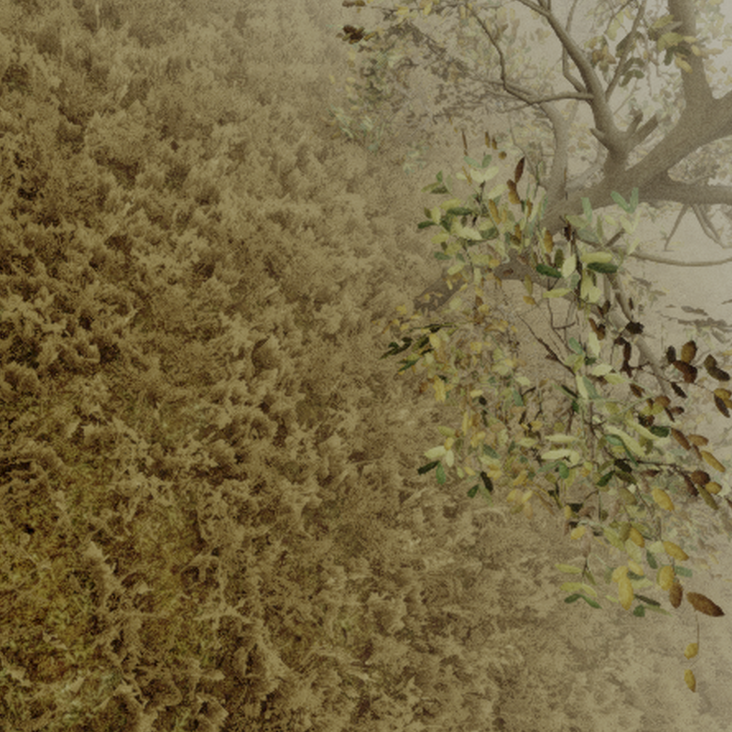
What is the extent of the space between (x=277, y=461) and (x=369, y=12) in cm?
855

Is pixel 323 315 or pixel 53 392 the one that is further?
pixel 323 315

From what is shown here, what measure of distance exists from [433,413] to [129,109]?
5208 millimetres

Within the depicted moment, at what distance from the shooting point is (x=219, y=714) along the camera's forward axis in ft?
12.9

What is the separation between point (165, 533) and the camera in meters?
4.45

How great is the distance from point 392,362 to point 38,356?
12.6 feet

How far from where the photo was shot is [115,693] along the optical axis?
3.66 m

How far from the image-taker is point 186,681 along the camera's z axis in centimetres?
409

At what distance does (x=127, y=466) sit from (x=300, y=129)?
5487mm

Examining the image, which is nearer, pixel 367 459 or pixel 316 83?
pixel 367 459

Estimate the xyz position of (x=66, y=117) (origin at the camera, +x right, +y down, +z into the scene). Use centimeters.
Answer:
(-345, -286, 567)

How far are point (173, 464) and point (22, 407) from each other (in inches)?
53.8

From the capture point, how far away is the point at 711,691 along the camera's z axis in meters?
7.67

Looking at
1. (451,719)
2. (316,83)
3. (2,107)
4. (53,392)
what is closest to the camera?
(53,392)

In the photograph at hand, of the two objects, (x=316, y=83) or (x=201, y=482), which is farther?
(x=316, y=83)

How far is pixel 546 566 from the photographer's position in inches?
243

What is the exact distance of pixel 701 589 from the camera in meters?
8.42

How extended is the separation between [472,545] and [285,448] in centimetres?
268

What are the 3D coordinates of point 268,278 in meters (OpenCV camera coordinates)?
(-1.17, -1.02, 6.06)

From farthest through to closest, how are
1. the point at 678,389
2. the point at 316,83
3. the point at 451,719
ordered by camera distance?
the point at 316,83 → the point at 451,719 → the point at 678,389

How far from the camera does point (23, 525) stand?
3848 mm

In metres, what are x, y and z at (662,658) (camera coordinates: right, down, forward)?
(3.64, 3.66, 7.08)

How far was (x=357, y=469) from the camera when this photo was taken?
5947 mm
